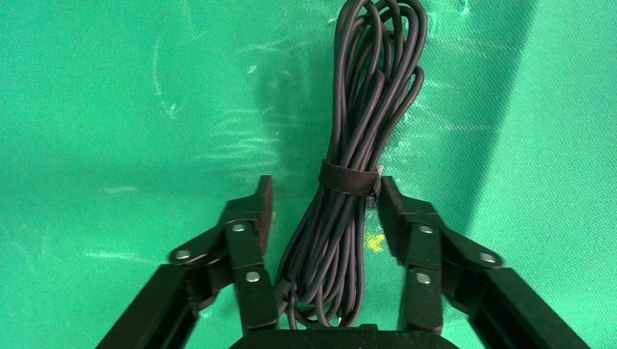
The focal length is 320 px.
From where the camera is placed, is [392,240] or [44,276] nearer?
[392,240]

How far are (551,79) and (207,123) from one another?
0.172 metres

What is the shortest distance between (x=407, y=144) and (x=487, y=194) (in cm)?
5.0

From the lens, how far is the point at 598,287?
17.0 cm

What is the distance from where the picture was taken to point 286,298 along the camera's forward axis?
0.543ft

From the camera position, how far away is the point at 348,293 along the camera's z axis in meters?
0.160

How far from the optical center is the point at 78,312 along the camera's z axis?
0.195 m

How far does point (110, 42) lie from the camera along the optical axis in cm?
16.2

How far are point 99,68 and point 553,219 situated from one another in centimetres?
25.2

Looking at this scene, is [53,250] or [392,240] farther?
[53,250]

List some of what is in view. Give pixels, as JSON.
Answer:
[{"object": "data cable", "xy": [357, 137]}]

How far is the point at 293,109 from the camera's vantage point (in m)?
0.163

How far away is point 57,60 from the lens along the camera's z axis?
0.166 m

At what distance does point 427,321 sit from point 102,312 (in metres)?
0.200

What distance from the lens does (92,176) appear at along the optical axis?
17.8 cm

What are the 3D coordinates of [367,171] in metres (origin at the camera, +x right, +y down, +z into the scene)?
(0.027, -0.003, 0.145)

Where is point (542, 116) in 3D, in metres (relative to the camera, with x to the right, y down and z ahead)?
(0.115, -0.031, 0.155)
